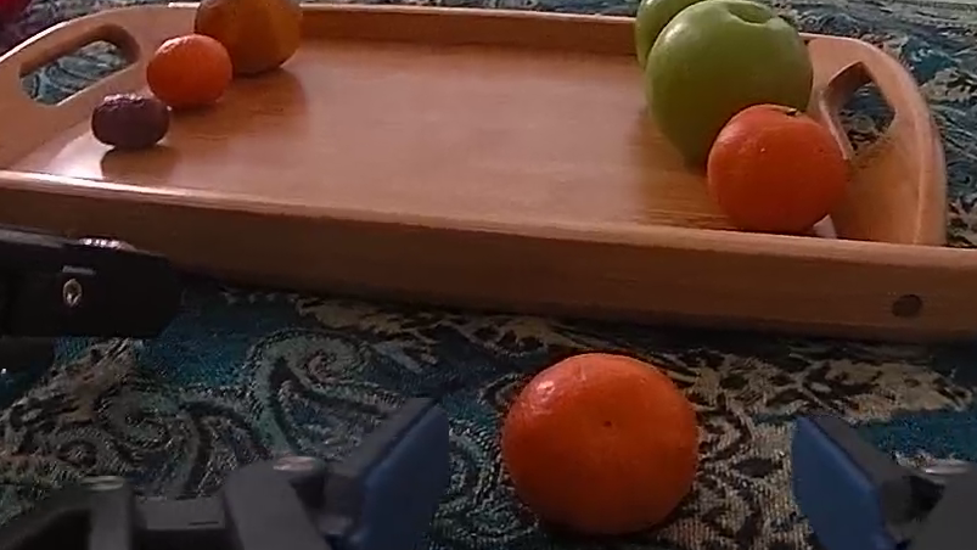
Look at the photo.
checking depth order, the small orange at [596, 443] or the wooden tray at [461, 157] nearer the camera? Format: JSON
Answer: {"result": "small orange"}
